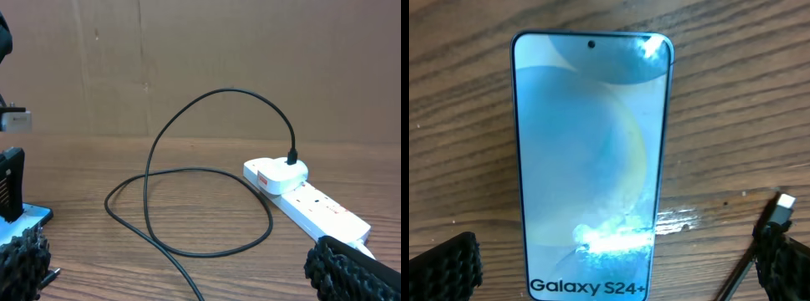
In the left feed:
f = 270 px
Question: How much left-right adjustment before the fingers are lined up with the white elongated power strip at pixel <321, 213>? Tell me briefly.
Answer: Should be 170 mm right.

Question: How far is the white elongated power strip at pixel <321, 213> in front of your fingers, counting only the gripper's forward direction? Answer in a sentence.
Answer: I'd say 204 mm.

